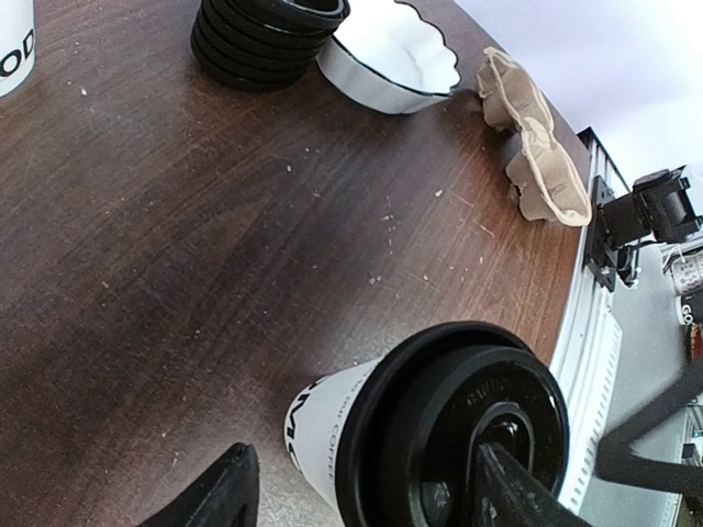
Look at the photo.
**How much is the distance from the black lid at x=412, y=439 to the scalloped white dish at x=390, y=49 in cm? Digits only.**
33.9

**From where the camera is, is the black lid at x=412, y=439 the more distant one compared to the white coffee cup at x=316, y=430? Reply YES or NO.**
NO.

**Tell me the distance between the spot at pixel x=509, y=38 and the spot at pixel x=287, y=337. [cm] Digits only.**
59.0

**Do you think the spot at pixel x=509, y=38 or the scalloped white dish at x=390, y=49 is closer to the camera?**
scalloped white dish at x=390, y=49

**Distance of the white coffee cup at x=316, y=430 relative to the spot at pixel x=42, y=279 in cm? Digits only.**
15.8

**Is the spot at pixel x=298, y=32 set back farther from the camera than the spot at pixel x=618, y=334? Reply YES or NO.**
NO.

**Taking depth into account, what's the distance between the spot at pixel x=584, y=259 and the spot at pixel x=371, y=310 in cm? Digits only.**
30.6

